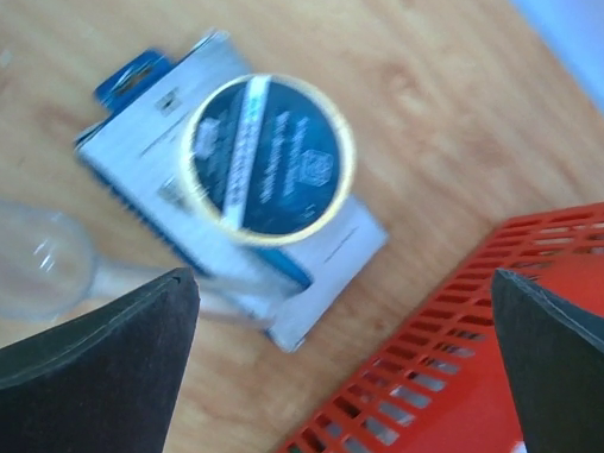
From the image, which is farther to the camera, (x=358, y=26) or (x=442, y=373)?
(x=358, y=26)

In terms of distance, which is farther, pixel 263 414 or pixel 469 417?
pixel 263 414

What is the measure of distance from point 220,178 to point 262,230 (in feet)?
0.124

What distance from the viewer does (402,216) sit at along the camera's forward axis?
43.5 centimetres

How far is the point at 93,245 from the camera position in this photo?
338 millimetres

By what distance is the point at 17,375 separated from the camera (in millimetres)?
79

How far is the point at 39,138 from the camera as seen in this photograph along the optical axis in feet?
1.066

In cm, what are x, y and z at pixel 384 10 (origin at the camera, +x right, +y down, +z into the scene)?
(7.1, -18.3, 42.3)

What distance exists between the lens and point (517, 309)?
12.6 cm

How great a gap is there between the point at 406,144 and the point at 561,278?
0.173 metres

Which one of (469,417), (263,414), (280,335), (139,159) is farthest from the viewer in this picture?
(263,414)

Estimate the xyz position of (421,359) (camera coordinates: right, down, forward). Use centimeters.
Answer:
(8.6, 9.5, 35.8)

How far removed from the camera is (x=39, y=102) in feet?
1.065

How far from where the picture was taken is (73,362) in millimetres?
88

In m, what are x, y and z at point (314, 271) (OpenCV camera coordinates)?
(0.010, 0.032, 0.362)

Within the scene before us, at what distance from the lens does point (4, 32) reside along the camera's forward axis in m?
0.316

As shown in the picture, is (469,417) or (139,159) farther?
(139,159)

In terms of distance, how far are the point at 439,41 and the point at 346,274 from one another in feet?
0.765

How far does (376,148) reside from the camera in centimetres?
42.3

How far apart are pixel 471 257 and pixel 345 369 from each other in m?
0.155

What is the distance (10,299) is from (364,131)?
0.900ft

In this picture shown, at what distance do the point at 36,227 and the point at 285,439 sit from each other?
232 mm

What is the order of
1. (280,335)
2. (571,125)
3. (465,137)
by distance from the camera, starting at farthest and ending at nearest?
(571,125), (465,137), (280,335)
